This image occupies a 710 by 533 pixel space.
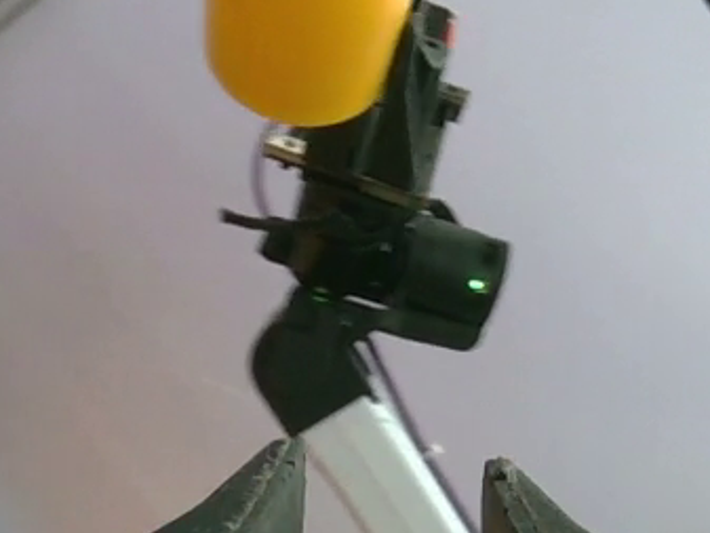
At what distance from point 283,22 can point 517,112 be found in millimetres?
564

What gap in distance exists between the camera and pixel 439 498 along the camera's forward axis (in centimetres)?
48.6

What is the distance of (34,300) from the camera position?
87.2 cm

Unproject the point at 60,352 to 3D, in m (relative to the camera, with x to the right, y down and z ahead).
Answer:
(-0.308, 0.092, 0.869)

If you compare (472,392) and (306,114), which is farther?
(472,392)

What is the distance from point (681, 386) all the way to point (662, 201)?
0.612 feet

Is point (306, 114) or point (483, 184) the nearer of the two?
point (306, 114)

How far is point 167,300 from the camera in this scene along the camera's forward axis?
2.828 ft

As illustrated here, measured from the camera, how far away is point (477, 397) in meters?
0.829

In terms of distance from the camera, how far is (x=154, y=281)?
2.833ft

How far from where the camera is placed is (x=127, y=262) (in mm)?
866

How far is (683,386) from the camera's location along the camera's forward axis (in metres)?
0.807

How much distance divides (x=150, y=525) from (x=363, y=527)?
1.467 ft

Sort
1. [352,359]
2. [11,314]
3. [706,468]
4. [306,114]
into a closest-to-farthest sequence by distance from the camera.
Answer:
[306,114]
[352,359]
[706,468]
[11,314]

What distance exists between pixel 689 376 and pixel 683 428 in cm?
5.4

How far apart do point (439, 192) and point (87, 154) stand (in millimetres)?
362

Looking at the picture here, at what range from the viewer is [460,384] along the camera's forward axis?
0.830 m

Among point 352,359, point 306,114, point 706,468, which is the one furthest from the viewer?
point 706,468

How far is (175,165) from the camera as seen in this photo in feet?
2.834

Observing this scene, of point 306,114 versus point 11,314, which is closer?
point 306,114

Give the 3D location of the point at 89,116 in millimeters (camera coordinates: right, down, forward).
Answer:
(-270, -150, 872)

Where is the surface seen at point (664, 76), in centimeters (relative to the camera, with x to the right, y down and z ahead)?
(30.3, -18.4, 81.3)

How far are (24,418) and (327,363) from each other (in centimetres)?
52.7
